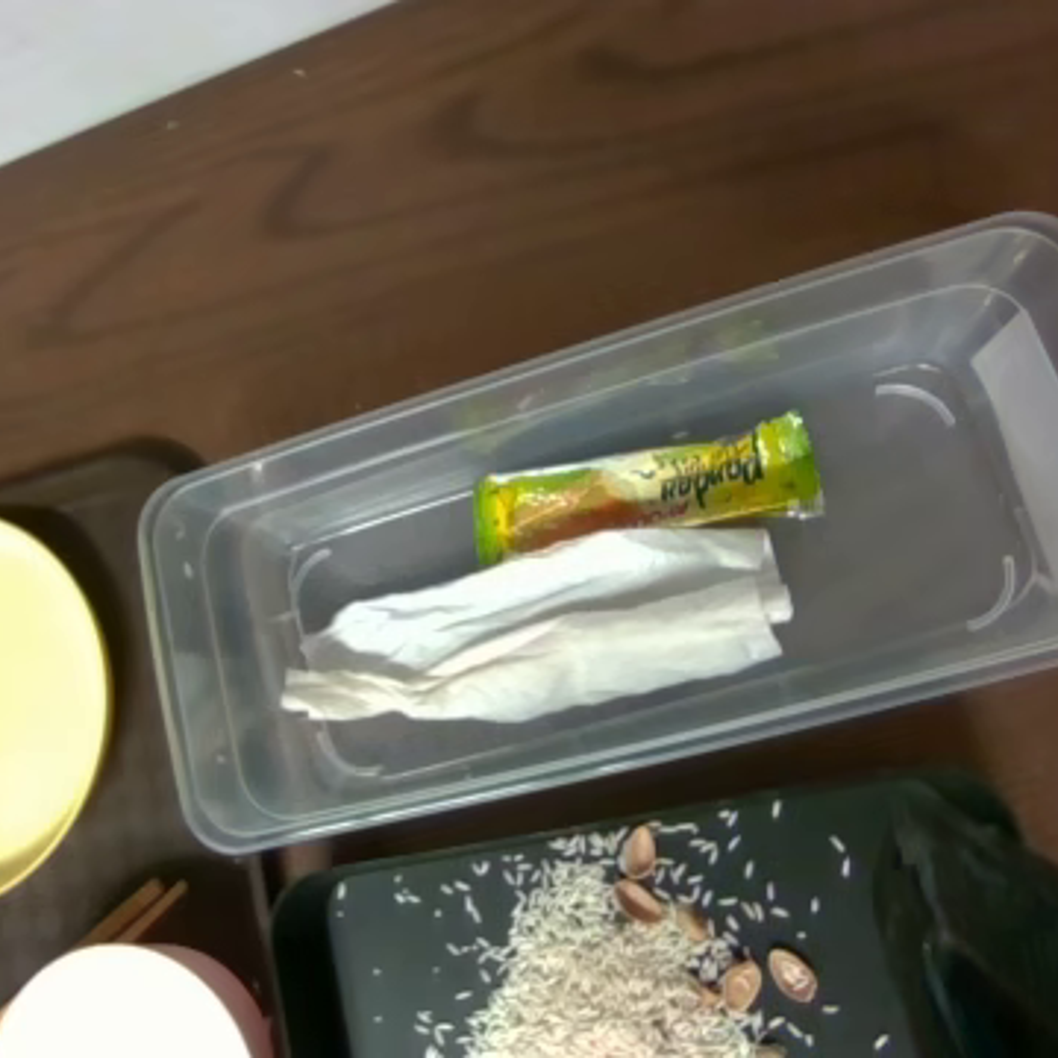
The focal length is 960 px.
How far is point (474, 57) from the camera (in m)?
0.453
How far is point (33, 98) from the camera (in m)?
0.481
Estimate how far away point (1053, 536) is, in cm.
33.7
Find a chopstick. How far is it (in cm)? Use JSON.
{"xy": [151, 900], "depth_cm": 42.2}
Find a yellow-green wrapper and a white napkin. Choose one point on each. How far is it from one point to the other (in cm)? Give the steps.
Yellow-green wrapper: at (745, 474), depth: about 36.4 cm
White napkin: at (627, 612), depth: about 35.8 cm
Offset across the image: about 7.0 cm
Depth offset = 36.4 - 35.8 = 0.6 cm
Straight-line distance = sqrt(offset across the image^2 + depth offset^2) = sqrt(7.0^2 + 0.6^2) = 7.0 cm
